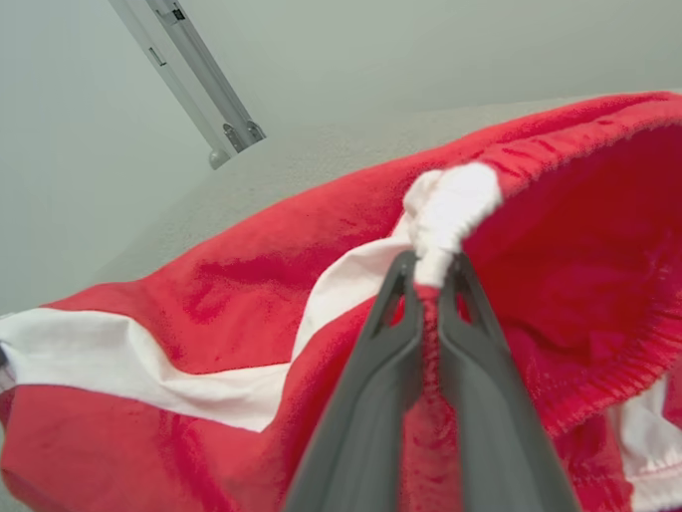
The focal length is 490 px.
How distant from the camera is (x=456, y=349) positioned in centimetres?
7.8

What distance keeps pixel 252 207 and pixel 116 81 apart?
0.578m

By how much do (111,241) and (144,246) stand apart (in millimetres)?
425

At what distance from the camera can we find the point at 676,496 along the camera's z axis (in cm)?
13.0

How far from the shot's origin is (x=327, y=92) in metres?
0.915

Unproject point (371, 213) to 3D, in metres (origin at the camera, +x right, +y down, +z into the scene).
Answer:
(0.011, -0.015, 0.175)

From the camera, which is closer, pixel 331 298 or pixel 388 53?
pixel 331 298

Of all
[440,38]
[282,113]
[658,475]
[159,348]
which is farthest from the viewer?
[282,113]

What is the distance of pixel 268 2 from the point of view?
84.0 centimetres

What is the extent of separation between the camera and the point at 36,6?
777 millimetres

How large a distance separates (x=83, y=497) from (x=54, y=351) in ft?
0.182

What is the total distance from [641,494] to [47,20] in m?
0.947

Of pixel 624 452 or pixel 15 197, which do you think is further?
pixel 15 197

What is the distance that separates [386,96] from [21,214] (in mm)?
590

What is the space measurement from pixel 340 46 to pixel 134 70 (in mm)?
364

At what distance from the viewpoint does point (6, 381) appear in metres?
0.210

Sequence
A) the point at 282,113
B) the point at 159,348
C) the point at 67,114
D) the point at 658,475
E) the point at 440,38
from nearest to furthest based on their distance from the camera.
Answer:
the point at 658,475
the point at 159,348
the point at 440,38
the point at 67,114
the point at 282,113

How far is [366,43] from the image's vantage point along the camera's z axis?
0.783 meters

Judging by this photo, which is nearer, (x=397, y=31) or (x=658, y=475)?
(x=658, y=475)

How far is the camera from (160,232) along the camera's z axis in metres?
0.527

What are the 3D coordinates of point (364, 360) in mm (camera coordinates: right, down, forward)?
(4, 17, 81)

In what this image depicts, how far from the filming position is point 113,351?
21.1 centimetres

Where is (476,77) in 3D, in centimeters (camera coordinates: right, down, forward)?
(20.4, -26.9, 71.0)
